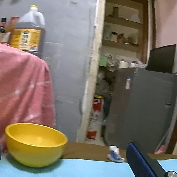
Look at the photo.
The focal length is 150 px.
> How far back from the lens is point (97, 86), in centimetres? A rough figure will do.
~178 cm
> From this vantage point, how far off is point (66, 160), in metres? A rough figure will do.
~0.32 m
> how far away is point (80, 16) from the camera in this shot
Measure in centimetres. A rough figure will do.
~74 cm
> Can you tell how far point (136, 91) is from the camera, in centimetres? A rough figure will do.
~116 cm
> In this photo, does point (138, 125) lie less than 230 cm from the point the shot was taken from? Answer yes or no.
yes
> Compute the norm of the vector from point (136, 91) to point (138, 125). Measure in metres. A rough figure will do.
~0.29 m
